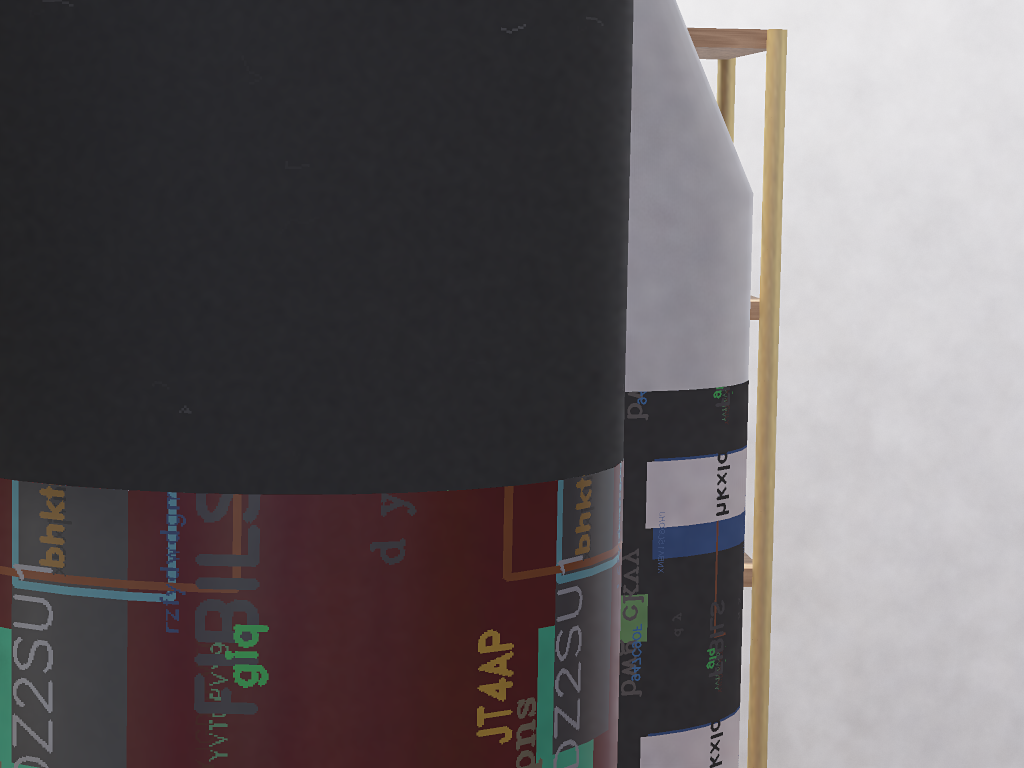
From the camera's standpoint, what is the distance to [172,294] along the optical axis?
288 mm

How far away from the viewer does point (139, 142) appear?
0.943ft

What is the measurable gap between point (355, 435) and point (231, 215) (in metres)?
0.028

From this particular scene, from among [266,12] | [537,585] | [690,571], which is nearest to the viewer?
[266,12]

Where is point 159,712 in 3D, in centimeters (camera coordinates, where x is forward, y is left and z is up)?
(29.2, 3.9, -3.6)

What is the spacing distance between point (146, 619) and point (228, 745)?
17 millimetres

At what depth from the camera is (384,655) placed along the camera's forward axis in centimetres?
29.4

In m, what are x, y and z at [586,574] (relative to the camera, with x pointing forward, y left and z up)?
(0.314, -0.009, -0.023)

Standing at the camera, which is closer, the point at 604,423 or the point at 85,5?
the point at 85,5

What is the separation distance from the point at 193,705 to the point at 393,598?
2.5cm

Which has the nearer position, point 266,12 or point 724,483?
point 266,12

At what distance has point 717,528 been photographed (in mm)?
497

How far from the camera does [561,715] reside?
31.1cm

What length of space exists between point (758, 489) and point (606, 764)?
1.685 meters

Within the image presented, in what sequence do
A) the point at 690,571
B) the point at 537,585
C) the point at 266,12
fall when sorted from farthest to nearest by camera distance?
the point at 690,571 → the point at 537,585 → the point at 266,12

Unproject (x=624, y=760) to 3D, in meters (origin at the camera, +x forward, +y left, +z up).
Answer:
(0.487, -0.021, -0.069)

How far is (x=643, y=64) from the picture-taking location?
1.600 ft

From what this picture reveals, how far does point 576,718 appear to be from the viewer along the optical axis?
314mm

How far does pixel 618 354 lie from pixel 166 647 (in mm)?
68

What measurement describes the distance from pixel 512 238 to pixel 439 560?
3.7cm

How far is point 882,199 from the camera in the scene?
2.523 meters

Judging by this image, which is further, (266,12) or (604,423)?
(604,423)

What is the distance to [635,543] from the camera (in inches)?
19.04
